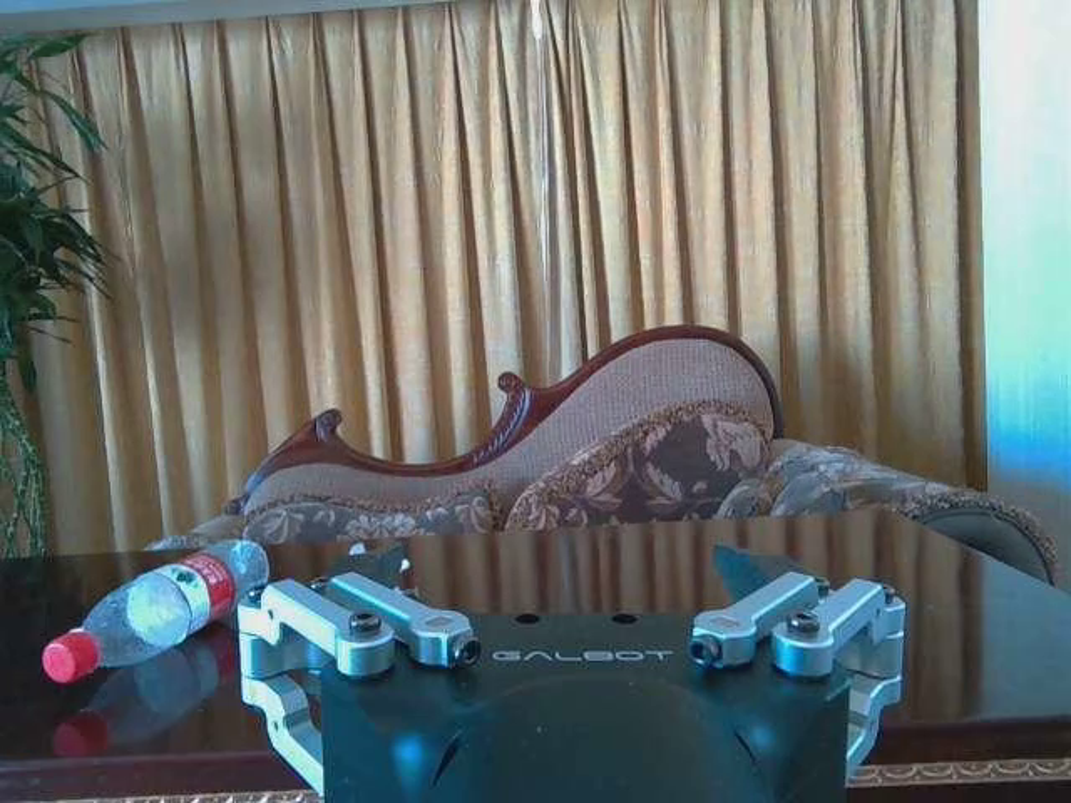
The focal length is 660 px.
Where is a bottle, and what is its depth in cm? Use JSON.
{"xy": [146, 618], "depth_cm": 51.5}
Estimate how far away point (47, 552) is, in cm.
253.1
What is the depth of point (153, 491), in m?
2.578
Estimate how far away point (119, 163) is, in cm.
248.4
